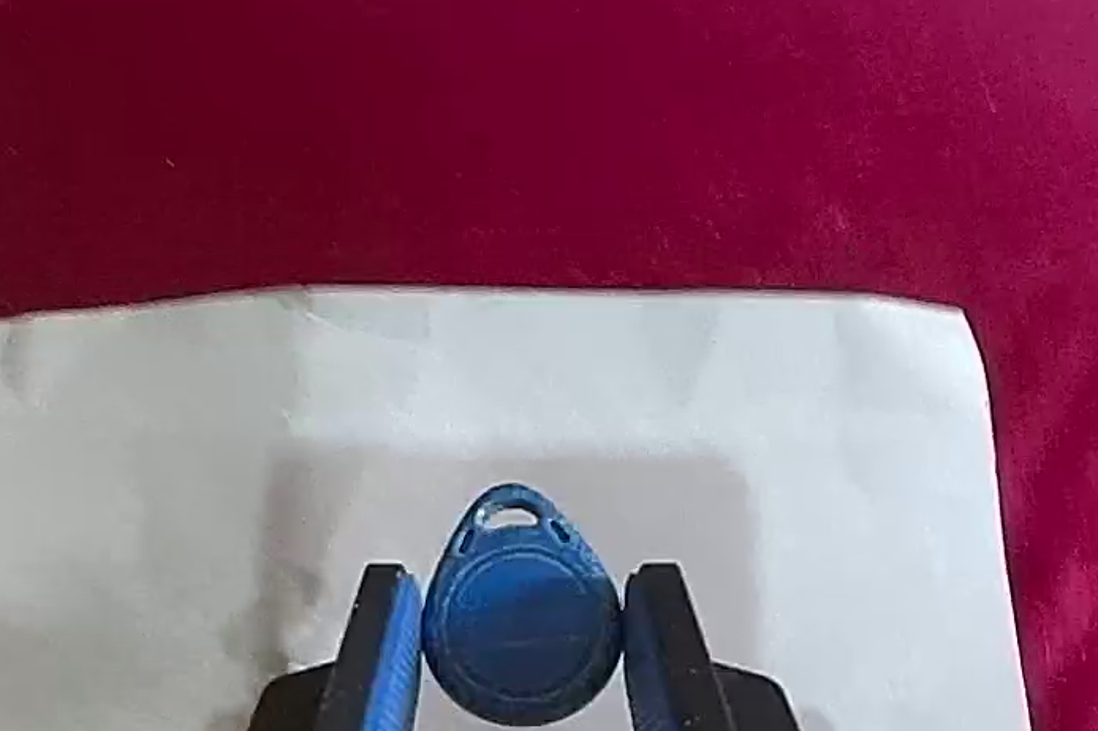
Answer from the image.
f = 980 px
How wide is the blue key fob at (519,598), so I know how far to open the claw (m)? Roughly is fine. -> 0.03
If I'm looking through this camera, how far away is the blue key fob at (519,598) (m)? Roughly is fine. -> 0.12
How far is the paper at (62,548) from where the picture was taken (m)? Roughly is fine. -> 0.18
